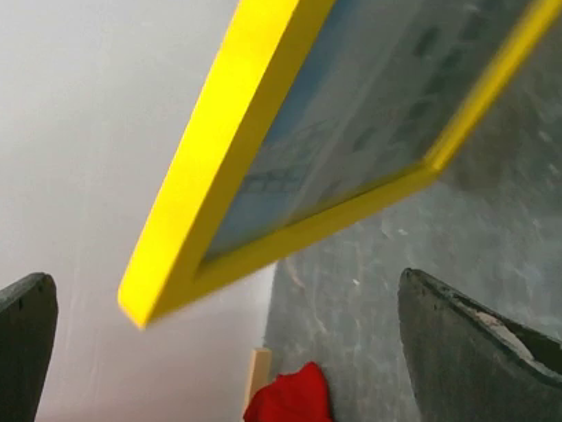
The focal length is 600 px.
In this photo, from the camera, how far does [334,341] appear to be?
623 millimetres

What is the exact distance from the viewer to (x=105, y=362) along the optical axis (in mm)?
670

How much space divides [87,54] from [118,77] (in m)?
0.041

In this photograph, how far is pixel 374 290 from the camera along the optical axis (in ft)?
1.908

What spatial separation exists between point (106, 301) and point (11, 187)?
165 millimetres

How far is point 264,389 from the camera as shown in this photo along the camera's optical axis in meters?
0.697

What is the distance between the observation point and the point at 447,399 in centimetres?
11.7

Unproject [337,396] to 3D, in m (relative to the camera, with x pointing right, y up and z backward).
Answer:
(0.056, -0.189, -0.612)

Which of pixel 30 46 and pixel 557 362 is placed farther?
pixel 30 46

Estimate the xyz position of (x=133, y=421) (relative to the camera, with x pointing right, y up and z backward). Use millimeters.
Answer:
(-176, -251, -696)

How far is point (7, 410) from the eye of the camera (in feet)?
0.364

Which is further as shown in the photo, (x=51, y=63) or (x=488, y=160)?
(x=51, y=63)

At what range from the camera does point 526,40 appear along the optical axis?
428mm

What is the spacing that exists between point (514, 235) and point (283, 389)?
12.18 inches

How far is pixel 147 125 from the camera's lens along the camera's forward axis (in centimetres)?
66.1

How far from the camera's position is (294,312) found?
2.266ft

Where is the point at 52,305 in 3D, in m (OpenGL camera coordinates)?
(-0.055, -0.023, -0.139)

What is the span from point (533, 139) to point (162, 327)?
453mm

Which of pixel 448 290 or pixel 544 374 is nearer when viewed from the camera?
pixel 544 374

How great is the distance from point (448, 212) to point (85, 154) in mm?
377

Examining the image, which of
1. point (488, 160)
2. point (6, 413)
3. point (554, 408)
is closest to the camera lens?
point (554, 408)

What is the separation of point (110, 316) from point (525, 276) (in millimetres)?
439

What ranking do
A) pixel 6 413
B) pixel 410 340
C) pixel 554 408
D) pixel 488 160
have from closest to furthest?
pixel 554 408 → pixel 6 413 → pixel 410 340 → pixel 488 160
